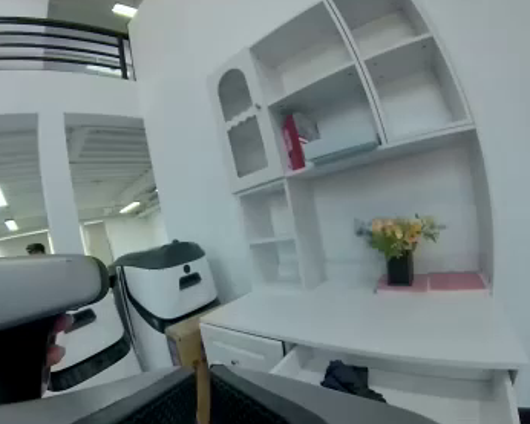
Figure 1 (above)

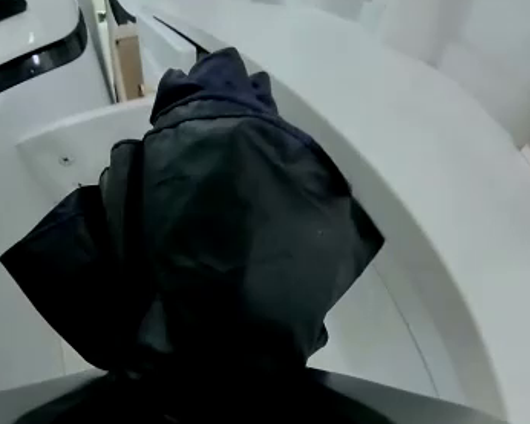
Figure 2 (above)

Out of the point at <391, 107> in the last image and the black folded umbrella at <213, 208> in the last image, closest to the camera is the black folded umbrella at <213, 208> in the last image.
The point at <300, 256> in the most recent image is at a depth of 9 centimeters.
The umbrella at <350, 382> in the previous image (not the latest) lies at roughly 47 centimeters from the camera.
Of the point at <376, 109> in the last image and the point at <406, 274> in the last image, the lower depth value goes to the point at <406, 274> in the last image.
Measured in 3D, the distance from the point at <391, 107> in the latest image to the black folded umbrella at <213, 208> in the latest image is 16 centimeters.
